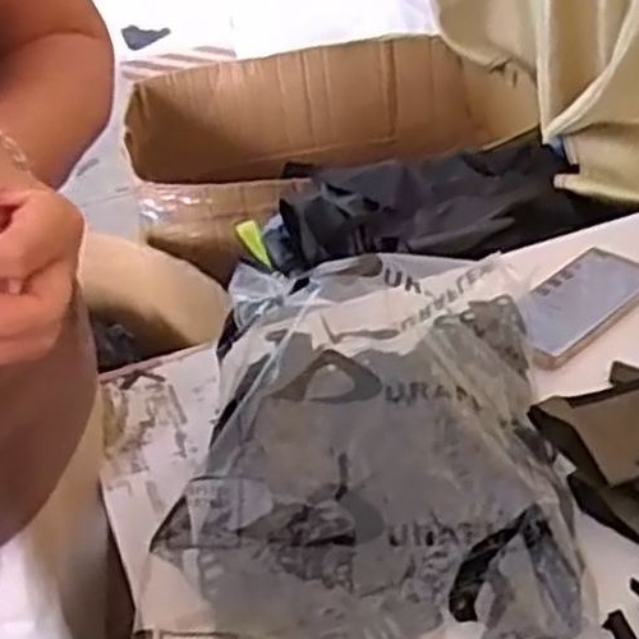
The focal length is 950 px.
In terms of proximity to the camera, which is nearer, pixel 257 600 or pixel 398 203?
pixel 257 600

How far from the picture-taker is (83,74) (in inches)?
23.76

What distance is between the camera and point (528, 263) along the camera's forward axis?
34.16 inches

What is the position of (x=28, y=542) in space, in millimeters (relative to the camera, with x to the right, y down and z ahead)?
(-192, 148, 644)

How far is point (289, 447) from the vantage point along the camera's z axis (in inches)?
23.48

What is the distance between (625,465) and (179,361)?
1.228 feet

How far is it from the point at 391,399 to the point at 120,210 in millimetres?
2082

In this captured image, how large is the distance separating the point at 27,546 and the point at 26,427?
0.115 meters

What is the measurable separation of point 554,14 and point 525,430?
0.950 meters

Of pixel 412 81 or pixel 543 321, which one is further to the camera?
pixel 412 81

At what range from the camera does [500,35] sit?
1.690 metres

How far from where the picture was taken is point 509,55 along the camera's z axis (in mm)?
1620

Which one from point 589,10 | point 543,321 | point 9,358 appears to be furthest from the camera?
point 589,10

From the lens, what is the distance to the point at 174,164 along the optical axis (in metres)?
1.834

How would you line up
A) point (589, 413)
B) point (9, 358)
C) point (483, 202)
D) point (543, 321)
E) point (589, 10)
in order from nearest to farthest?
point (9, 358)
point (589, 413)
point (543, 321)
point (483, 202)
point (589, 10)

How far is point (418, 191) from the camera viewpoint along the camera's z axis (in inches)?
44.73

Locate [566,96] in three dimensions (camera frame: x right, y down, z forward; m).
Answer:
(0.367, -0.331, 1.393)

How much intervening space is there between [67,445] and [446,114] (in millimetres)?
1340

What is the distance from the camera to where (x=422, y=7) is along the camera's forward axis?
2063 mm

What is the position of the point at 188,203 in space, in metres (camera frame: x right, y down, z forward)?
(-0.185, -0.164, 1.370)

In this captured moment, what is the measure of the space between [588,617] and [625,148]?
0.890 metres

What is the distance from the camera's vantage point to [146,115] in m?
1.720

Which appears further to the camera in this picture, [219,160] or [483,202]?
[219,160]
